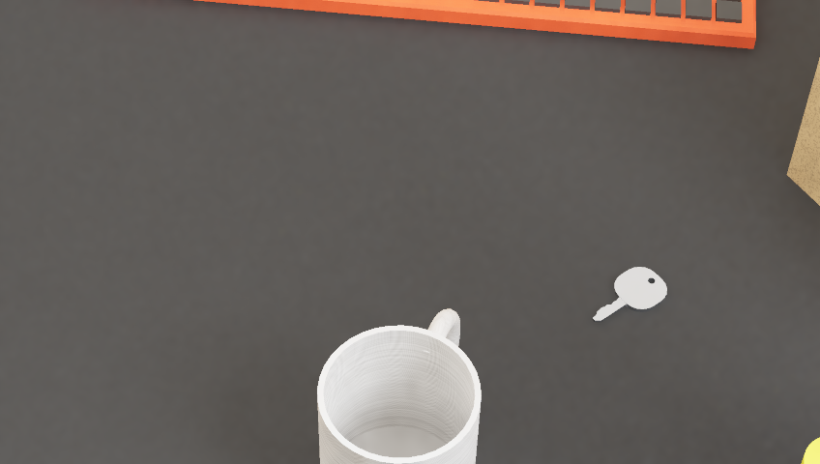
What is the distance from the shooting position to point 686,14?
1.141 meters

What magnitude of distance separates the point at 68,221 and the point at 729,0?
0.435 meters

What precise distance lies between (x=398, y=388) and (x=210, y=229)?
0.178 meters

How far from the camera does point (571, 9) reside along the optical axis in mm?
1146

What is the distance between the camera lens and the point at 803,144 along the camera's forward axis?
1.055m

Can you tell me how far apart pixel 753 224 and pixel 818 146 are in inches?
2.30

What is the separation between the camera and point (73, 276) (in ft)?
3.372

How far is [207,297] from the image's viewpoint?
40.19 inches

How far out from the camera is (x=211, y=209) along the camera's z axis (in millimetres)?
1060

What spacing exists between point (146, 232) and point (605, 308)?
266 mm

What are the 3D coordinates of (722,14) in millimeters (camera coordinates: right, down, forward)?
(196, -137, 1142)

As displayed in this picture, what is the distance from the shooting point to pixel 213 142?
3.580 feet

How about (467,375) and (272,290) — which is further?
(272,290)

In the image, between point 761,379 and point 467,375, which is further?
point 761,379

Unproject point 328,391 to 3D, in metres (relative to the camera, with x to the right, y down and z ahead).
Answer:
(-0.040, 0.078, 0.892)

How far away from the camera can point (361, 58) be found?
113.6cm

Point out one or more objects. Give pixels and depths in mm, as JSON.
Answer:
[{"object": "key", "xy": [635, 293], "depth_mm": 1024}]

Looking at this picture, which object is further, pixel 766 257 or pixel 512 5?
pixel 512 5
